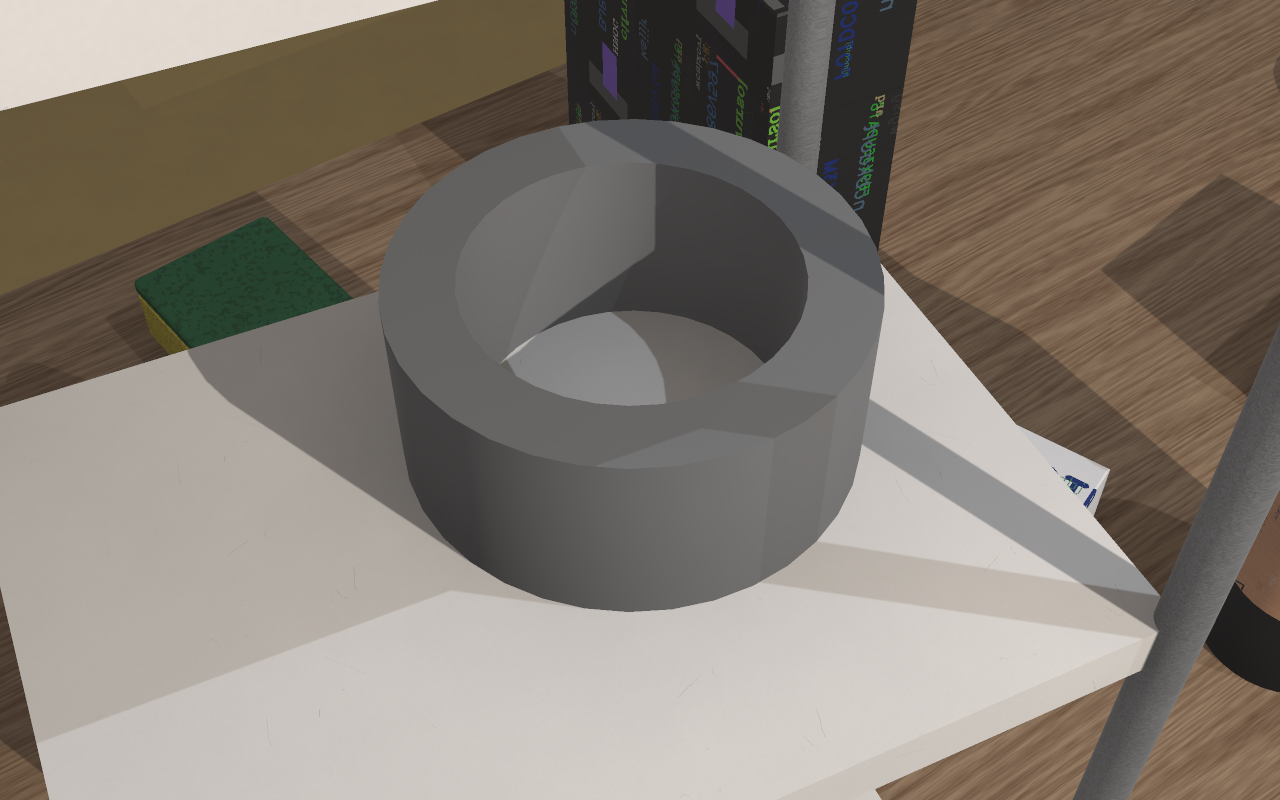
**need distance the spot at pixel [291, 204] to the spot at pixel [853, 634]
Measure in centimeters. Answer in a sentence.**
The real-world distance between the spot at pixel [291, 204] and the spot at pixel [853, 634] is approximately 50.9 centimetres.

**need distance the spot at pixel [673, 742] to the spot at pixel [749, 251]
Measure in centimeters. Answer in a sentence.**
The real-world distance between the spot at pixel [673, 742] and the spot at pixel [749, 251] is approximately 11.8 centimetres.

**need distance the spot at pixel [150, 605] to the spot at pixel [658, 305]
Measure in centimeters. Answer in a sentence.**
The real-world distance between the spot at pixel [150, 605] and the spot at pixel [658, 305] is approximately 14.2 centimetres.

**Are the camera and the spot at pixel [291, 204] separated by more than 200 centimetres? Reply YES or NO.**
NO

